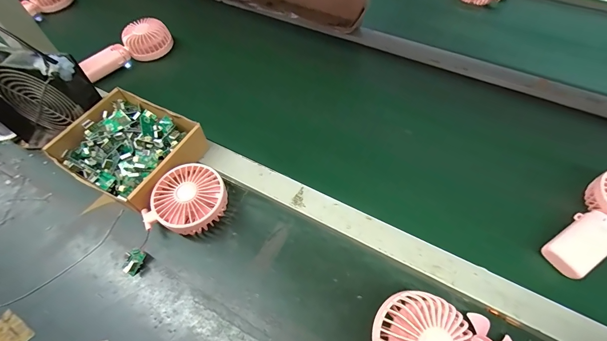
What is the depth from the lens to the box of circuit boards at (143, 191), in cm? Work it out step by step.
Opposite edges: (43, 150), (208, 143)
Actual span parallel to the image plane ~ 23.7 cm
Span in the image = sqrt((208 - 43)**2 + (150 - 143)**2) = 165 px
Focal length ~ 300 px
Depth = focal length * actual span / span in the image = 300 * 23.7 / 165 = 43.1 cm
